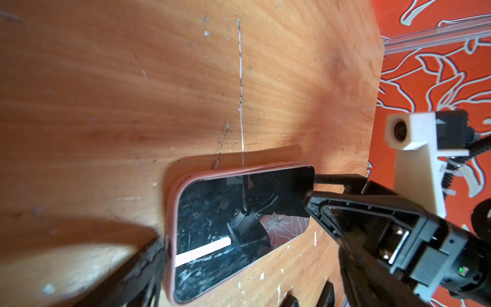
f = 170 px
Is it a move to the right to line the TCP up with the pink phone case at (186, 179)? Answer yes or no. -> no
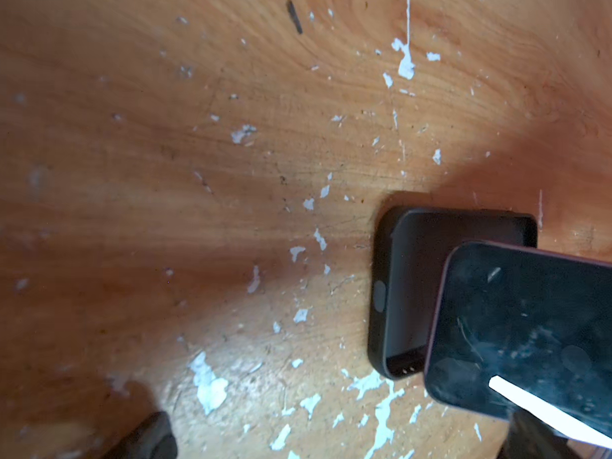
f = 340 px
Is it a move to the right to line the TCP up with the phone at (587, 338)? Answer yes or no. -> yes
